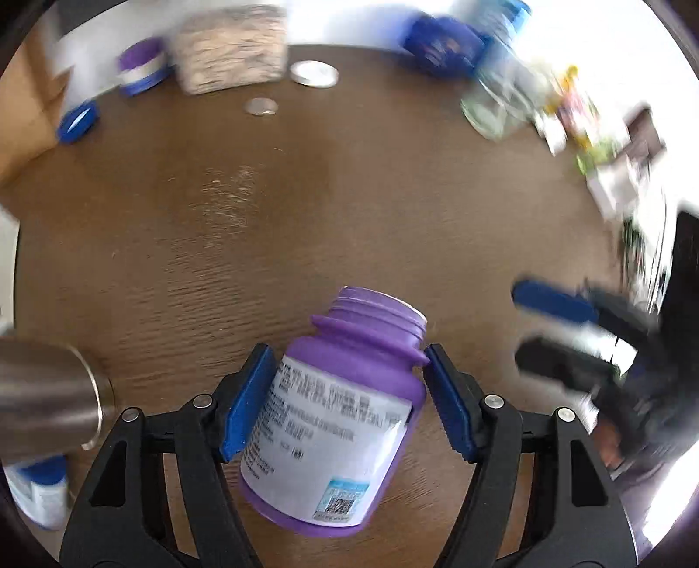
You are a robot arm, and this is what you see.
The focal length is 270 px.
Q: Find the distance between point (497, 185) and the camera. Answer in centimeters. Leave out the unit.
A: 21.1
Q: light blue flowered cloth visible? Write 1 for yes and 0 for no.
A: 0
Q: Check whether the distance from the camera to the table at pixel (350, 210) exceeds 40 cm. Write 1 for yes and 0 for no.
A: 0
